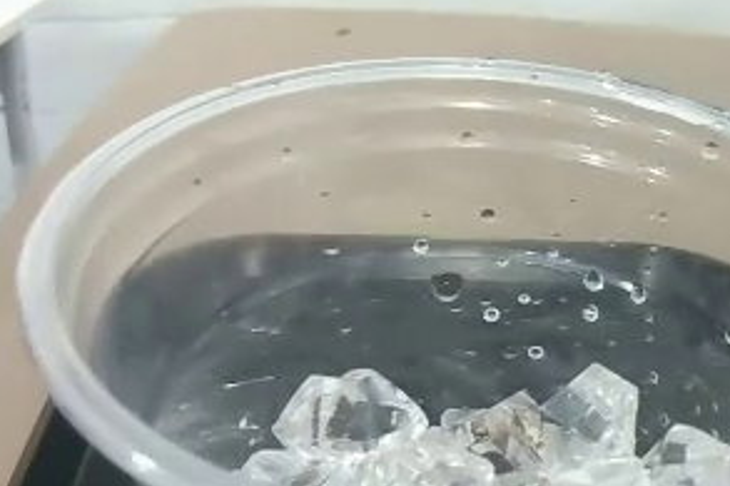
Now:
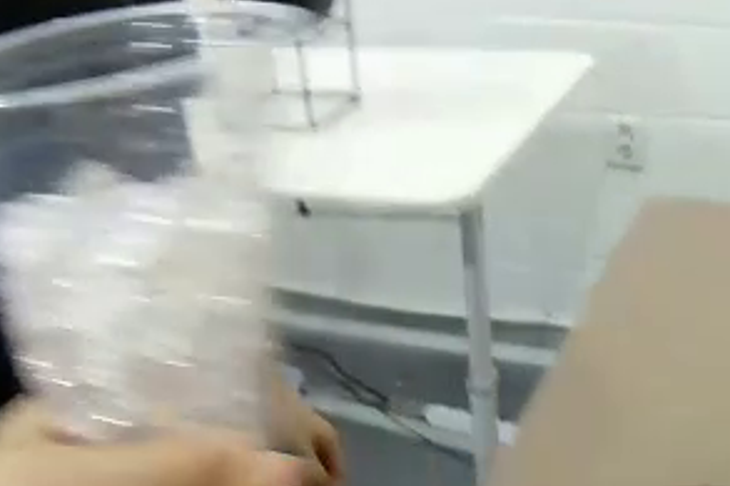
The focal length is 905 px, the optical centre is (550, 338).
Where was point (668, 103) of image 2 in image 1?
out of view
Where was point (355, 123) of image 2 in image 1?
out of view
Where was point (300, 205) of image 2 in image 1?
out of view
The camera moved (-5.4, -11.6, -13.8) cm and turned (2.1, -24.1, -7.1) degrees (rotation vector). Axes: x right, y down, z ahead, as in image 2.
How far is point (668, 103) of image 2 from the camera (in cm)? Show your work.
Same point in image 1: out of view, so can't triangulate
Estimated depth ~ 176.3 cm
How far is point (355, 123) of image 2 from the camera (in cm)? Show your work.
Same point in image 1: out of view, so can't triangulate
Estimated depth ~ 107.1 cm
